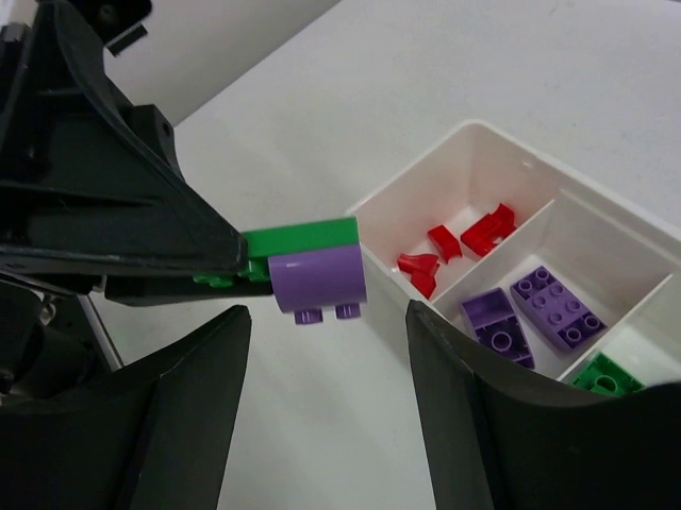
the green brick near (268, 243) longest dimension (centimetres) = 4
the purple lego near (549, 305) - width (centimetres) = 3
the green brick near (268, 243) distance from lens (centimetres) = 14
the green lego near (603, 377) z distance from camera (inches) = 11
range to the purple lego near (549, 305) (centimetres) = 30
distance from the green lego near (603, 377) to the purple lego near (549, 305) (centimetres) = 6
